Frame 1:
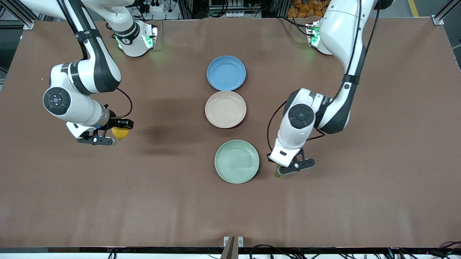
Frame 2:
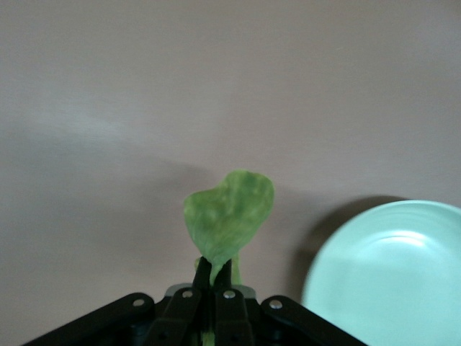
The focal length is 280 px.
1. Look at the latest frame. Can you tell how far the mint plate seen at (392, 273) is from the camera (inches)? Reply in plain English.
From the lens, the mint plate seen at (392, 273) is about 10.7 inches away.
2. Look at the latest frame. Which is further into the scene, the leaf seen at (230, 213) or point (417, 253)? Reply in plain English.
Between the leaf seen at (230, 213) and point (417, 253), the object deeper in the scene is point (417, 253).
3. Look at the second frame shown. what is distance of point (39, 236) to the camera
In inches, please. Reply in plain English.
Along the camera's viewing axis, point (39, 236) is 10.5 inches out.
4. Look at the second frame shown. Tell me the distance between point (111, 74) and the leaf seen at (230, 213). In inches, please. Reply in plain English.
The segment joining point (111, 74) and the leaf seen at (230, 213) has a length of 8.0 inches.
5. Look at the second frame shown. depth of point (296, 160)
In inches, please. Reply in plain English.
The range from the camera to point (296, 160) is 10.8 inches.
